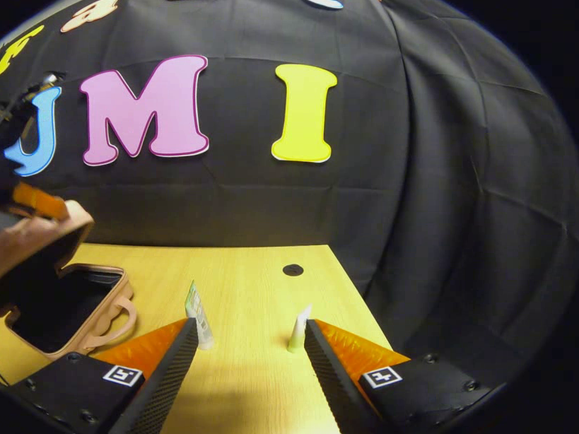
the surface at (208, 254) camera depth:
63.5 centimetres.
the green cap at pixel (297, 331) camera range:
29.7 centimetres.
the green cap at pixel (297, 331)–the small peach suitcase at pixel (76, 317) distance:
45.9 centimetres.
the surface at (418, 259)-the small peach suitcase at pixel (76, 317) closer to camera:
The small peach suitcase at pixel (76, 317).
